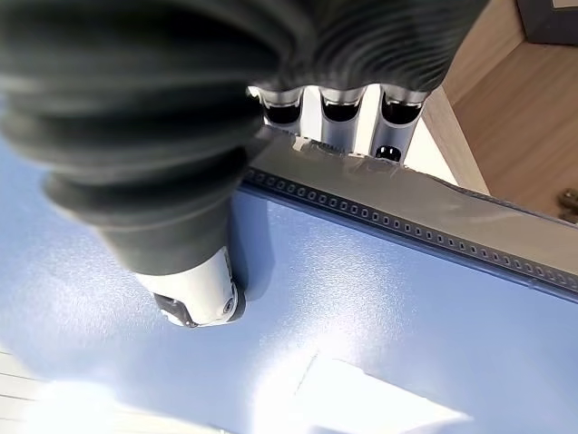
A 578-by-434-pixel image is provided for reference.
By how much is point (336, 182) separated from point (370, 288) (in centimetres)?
4.6

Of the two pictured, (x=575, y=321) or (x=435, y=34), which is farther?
(x=575, y=321)

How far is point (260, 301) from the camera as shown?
0.131 meters

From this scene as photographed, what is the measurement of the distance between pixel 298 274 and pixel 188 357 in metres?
0.103

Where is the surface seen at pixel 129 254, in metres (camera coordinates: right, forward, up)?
(-0.053, 0.092, -0.012)

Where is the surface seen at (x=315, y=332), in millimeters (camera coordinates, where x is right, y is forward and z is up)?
(13, 136, -55)

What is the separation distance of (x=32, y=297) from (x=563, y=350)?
0.819ft

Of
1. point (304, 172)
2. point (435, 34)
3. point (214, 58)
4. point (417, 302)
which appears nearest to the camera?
point (214, 58)

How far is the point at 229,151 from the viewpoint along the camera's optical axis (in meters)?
0.071

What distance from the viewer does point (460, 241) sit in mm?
120

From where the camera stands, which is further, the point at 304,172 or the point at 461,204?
the point at 461,204

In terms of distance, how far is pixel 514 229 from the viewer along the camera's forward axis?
127mm

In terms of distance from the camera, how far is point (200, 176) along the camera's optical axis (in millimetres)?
65

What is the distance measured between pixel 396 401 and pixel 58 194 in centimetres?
17.8

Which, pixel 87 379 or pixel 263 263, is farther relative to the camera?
pixel 87 379

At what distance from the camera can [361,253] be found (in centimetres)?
10.5

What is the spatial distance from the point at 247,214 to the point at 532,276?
11.8 centimetres

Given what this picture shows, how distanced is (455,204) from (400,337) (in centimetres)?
6.3

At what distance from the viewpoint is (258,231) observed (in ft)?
0.331

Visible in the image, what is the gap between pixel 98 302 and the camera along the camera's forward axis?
0.448ft

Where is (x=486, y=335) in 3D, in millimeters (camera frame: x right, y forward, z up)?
(84, 124, -50)

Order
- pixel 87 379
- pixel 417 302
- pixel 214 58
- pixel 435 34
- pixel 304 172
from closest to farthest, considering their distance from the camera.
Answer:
pixel 214 58
pixel 435 34
pixel 304 172
pixel 417 302
pixel 87 379

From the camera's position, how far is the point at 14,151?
59 mm
